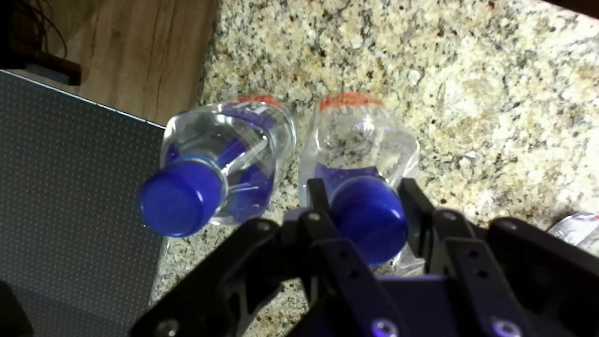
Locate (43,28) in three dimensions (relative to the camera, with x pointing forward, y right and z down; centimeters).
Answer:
(119.0, -89.5, -48.9)

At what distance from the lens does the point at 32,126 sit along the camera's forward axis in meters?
1.301

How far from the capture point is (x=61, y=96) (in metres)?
1.255

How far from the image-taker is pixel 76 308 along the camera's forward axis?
152.5cm

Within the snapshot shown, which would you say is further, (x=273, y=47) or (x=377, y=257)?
(x=273, y=47)

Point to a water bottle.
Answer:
(369,225)

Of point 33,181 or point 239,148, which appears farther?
point 33,181

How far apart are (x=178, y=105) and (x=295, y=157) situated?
3.353 feet

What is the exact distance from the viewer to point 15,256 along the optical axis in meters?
1.484

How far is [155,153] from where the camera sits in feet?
4.180

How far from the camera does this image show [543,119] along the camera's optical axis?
0.927ft

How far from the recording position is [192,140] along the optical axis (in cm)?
16.9

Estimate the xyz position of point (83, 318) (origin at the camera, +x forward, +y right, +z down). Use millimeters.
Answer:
(1536, -975, 665)

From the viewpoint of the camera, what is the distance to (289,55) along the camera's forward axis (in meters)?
0.291

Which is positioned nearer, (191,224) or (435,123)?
(191,224)

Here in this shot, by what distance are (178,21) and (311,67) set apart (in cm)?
102.1

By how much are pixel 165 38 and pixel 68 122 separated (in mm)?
506
